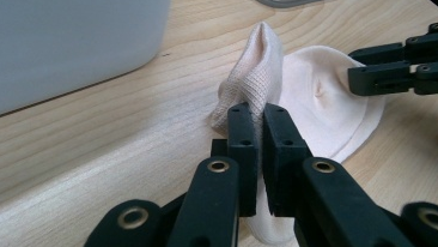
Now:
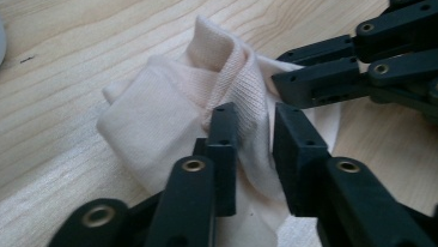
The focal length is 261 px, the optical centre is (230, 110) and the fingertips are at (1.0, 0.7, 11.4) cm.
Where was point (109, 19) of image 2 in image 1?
[212, 39]
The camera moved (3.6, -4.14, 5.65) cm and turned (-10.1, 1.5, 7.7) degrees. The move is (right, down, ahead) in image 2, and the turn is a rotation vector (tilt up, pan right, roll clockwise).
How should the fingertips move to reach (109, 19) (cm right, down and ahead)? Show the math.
Match in image 1: (212, 39)
Lens distortion: small
With the camera's turn undone = (212, 39) rotated by (10.1, -1.5, -7.7) degrees = (190, -10)
Disparity in x = 190 - 109 = 81 px
Pixels from centre = 190 - 230 = -40 px
Depth = (focal length · move right - pixels from centre · move ahead) / disparity = (261 · 3.6 - (-40) · 5.65) / 81 = (939.6 - (-226)) / 81 = 1165.6 / 81 = 14.4 cm
Right of the camera = (x - centre x) · depth / focal length = (109 - 230) · 14.4 / 261 = -6.7 cm
Down from the camera = (y - centre y) · depth / focal length = (19 - 110) · 14.4 / 261 = -5.0 cm
Offset = (right, down, depth) - fingertips = (-6.7, -5.0, 14.4) - (1.0, 0.7, 11.4) = (-7.7, -5.7, 3.0) cm
Between the fingers? no
